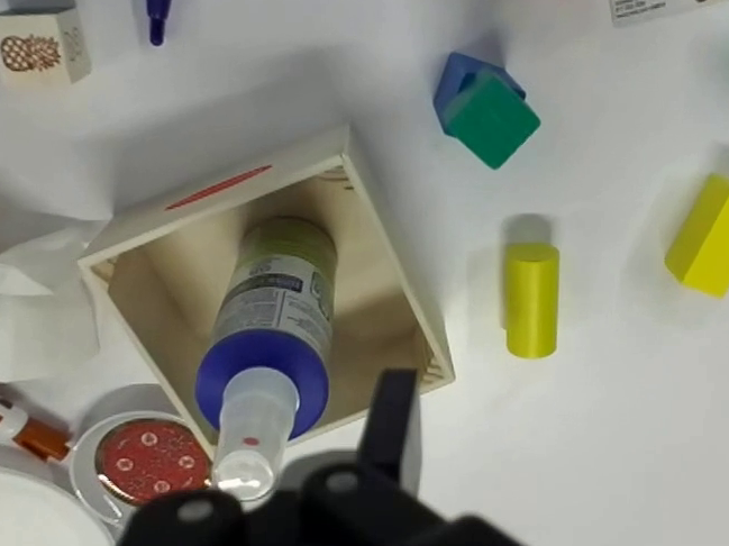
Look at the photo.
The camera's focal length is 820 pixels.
Prompt: Measure the straight-line distance from the blue block located at x=461, y=71 to the green cube located at x=490, y=118. Answer in inches. Leave out the unit.
Response: 2

